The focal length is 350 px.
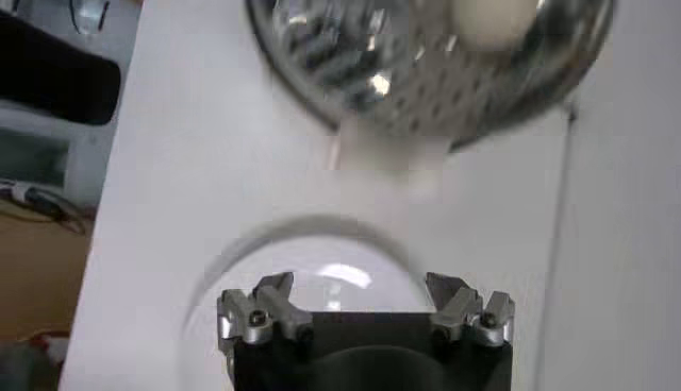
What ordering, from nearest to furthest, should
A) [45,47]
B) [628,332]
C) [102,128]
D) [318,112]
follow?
1. [318,112]
2. [628,332]
3. [45,47]
4. [102,128]

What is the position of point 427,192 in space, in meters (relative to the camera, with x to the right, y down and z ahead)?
(0.110, -0.006, 0.465)

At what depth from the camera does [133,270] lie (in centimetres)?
40.6

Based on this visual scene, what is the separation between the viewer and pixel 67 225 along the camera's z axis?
39.27 inches

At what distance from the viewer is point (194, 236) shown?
41.7 centimetres

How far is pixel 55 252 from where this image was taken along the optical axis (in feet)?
3.271

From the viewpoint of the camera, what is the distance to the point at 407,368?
129mm

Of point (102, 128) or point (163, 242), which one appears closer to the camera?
point (163, 242)

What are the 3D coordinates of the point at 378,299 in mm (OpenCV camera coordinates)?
(43, 129, 441)

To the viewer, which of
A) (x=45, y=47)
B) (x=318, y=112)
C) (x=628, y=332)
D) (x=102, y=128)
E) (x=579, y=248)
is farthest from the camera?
(x=102, y=128)

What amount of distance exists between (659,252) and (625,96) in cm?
25.4

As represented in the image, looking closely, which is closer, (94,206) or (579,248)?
(579,248)

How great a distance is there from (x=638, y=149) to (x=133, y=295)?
26.83 inches

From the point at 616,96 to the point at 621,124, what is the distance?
0.044 m

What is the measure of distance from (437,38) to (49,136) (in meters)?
0.936

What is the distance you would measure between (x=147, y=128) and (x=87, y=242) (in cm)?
80.6

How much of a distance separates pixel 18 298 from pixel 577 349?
134.0 cm

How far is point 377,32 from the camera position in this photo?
30.8 centimetres

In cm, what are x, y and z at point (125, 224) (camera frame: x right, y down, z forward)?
(-25.8, 3.2, 40.6)

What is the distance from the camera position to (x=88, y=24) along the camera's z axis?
0.868m

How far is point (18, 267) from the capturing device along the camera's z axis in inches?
38.70

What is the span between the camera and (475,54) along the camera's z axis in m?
0.320
